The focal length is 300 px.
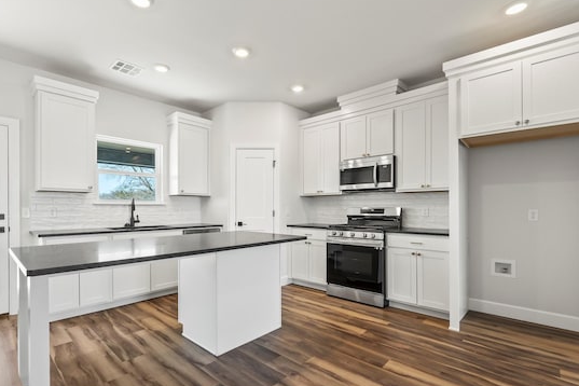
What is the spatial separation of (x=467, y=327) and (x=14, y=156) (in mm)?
5084

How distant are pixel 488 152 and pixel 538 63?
1.04 meters

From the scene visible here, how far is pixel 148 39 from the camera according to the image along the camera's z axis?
2859 millimetres

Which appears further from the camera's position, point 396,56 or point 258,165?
point 258,165

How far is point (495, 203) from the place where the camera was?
3474 millimetres

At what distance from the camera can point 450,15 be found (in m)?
2.68

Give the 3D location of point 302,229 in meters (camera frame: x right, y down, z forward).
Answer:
(0.18, 0.54, 4.51)

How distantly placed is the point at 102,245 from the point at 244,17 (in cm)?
220

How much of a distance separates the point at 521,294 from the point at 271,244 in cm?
272

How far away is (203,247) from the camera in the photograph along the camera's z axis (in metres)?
2.07

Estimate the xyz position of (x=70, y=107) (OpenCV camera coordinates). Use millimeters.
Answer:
(-2577, -1006, 3384)

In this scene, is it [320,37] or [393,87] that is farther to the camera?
[393,87]

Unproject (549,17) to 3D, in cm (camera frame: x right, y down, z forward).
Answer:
(223, -151, 278)

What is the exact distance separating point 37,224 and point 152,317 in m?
1.73

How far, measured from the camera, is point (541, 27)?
2928 mm

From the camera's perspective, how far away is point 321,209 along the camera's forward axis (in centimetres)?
506

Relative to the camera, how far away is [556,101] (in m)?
2.61

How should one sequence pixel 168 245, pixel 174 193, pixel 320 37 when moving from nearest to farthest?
1. pixel 168 245
2. pixel 320 37
3. pixel 174 193

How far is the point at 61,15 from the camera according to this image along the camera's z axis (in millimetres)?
2437

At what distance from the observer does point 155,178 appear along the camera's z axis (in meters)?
4.51

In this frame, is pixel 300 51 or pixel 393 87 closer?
pixel 300 51

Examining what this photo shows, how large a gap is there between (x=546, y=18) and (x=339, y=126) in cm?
235

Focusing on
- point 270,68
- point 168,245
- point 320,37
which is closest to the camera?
point 168,245
